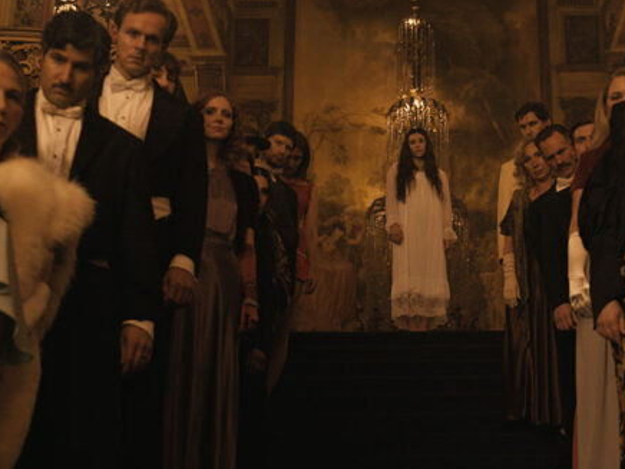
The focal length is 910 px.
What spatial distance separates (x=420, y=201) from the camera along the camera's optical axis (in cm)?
971

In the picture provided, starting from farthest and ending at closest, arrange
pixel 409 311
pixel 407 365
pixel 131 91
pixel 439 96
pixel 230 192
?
pixel 439 96 > pixel 409 311 > pixel 407 365 > pixel 230 192 > pixel 131 91

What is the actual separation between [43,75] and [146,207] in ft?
1.93

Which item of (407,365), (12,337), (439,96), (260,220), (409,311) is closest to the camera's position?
(12,337)

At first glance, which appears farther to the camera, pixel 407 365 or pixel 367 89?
pixel 367 89

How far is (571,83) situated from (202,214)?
10977mm

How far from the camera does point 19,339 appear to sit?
7.52ft

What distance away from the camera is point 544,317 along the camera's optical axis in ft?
17.6

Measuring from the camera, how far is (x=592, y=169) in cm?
337

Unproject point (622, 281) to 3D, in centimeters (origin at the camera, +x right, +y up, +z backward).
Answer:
(108, -16, -305)

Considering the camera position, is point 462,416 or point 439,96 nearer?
point 462,416

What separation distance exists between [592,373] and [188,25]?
32.7ft

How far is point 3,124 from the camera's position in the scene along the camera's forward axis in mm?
2953

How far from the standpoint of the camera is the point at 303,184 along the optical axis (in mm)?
6911

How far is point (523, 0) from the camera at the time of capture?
14341 millimetres

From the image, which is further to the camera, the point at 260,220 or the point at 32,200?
the point at 260,220

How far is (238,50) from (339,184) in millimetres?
2606

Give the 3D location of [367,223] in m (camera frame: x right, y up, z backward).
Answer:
(0.82, 0.17, -13.45)

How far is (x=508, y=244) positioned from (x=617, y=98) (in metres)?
2.90

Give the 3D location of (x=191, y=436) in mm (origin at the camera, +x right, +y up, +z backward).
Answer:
(-568, -958, -4378)

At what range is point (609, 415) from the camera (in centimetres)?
391

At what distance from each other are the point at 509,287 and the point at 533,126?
1.21 m

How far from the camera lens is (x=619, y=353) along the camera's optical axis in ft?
9.87
